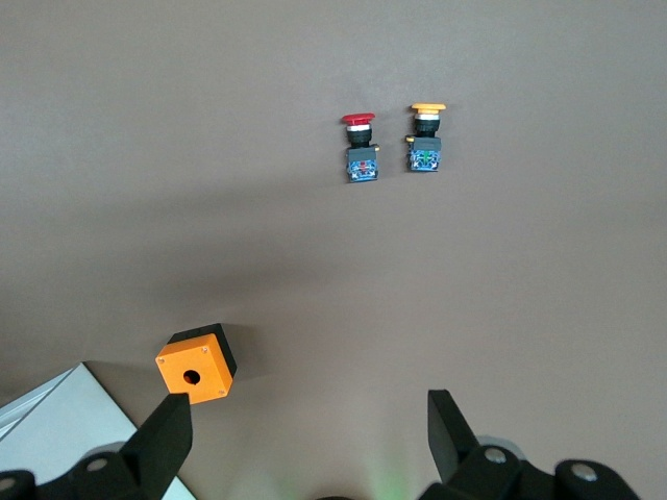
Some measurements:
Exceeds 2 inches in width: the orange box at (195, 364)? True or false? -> True
